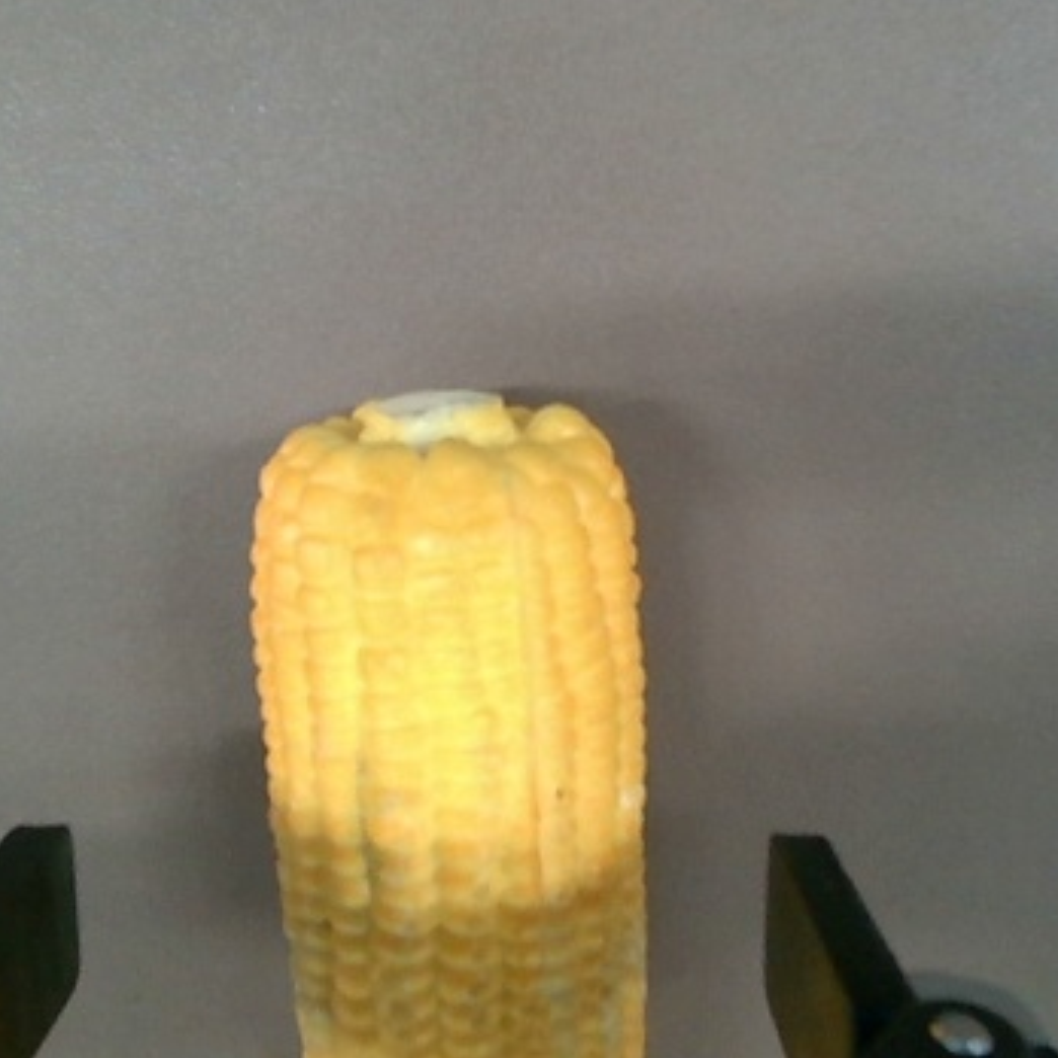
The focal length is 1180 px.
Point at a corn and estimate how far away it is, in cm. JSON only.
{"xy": [445, 536], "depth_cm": 14.0}
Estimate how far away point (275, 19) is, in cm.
17.1
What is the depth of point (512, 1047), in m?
0.149
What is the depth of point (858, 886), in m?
0.189
